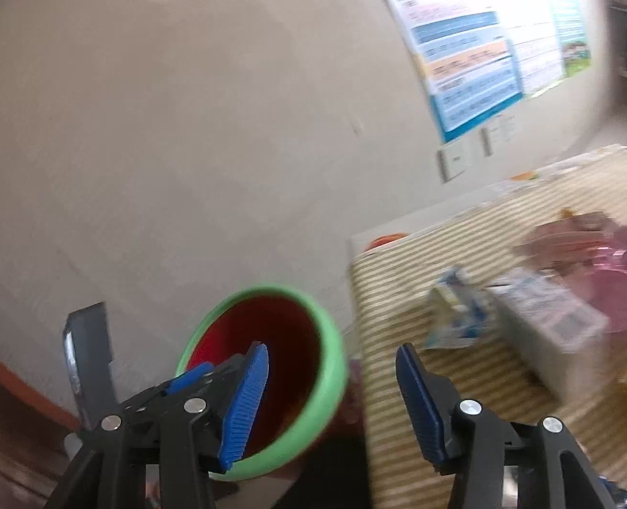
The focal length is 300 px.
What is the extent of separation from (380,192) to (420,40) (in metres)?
0.361

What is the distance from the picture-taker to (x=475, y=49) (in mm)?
513

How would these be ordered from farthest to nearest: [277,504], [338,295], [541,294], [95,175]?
1. [338,295]
2. [95,175]
3. [277,504]
4. [541,294]

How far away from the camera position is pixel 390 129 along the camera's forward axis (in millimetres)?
548

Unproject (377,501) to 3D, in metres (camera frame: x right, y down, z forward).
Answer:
(0.048, 0.192, 0.168)

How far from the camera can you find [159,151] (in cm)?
41.5

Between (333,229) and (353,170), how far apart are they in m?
0.128

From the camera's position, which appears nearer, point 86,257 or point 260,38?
point 260,38

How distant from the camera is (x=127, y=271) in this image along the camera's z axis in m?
0.475

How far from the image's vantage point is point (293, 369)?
1.522ft

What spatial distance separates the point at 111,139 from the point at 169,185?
13.6cm

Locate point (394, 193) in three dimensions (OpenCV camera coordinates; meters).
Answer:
(0.175, -0.134, 0.623)

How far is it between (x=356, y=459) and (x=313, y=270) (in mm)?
447

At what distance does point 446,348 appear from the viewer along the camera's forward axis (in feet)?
0.778

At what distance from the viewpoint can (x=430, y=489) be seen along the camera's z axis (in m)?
0.156

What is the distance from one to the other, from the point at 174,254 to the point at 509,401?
0.537 m

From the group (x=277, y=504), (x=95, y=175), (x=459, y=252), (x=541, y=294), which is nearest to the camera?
(x=541, y=294)

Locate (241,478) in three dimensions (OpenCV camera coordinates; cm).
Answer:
(-6.9, 20.0, 20.5)

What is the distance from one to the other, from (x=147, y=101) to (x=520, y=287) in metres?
0.529

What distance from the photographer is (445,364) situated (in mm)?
228

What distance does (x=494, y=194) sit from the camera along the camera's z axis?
0.344m

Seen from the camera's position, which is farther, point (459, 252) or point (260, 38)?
point (260, 38)

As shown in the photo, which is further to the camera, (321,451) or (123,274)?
(123,274)
